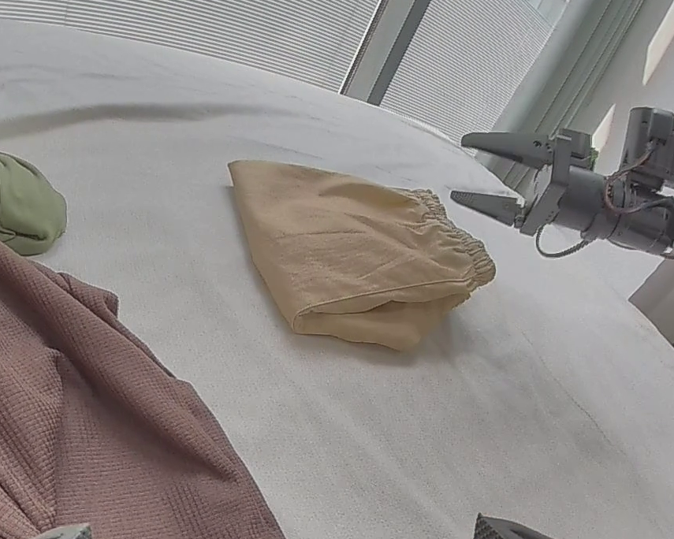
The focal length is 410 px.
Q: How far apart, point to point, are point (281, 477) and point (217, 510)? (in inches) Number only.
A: 1.9
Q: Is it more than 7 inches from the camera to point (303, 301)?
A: Yes.
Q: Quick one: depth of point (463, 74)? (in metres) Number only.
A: 1.610
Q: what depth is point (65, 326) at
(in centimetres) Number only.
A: 18.7
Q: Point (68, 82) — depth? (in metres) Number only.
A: 0.510
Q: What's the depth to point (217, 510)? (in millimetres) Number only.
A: 169
